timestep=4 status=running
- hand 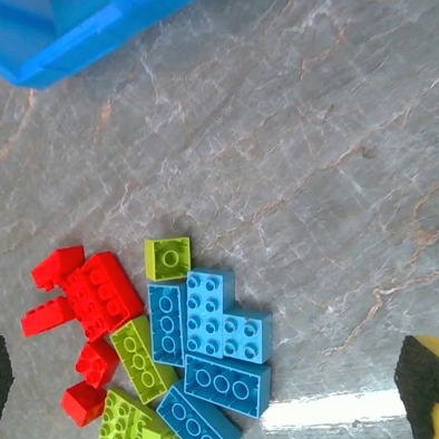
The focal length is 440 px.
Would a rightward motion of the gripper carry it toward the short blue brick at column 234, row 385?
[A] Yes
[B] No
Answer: [A]
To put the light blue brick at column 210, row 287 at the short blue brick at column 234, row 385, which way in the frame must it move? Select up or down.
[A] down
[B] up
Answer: [A]
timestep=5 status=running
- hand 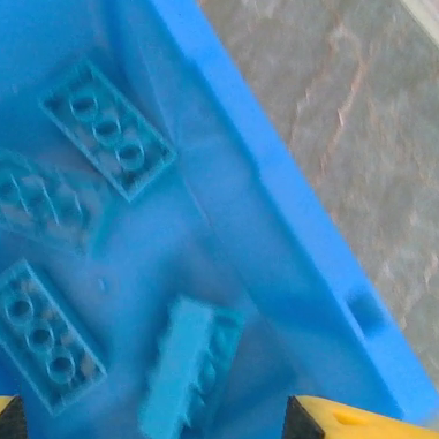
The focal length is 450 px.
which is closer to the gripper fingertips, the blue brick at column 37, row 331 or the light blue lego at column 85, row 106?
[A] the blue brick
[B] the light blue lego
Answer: [A]
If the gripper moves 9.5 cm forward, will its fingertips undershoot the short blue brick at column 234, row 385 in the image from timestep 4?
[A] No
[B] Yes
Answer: [B]
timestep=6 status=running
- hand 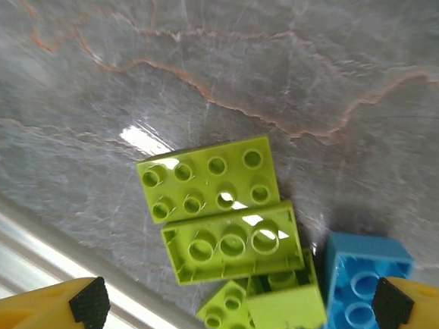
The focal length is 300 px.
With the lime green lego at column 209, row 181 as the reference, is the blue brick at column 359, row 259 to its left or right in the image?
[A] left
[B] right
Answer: [B]
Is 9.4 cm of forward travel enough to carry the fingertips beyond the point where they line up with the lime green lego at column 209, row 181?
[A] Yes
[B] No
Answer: [A]
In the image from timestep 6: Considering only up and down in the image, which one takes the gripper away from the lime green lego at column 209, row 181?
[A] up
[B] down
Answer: [B]
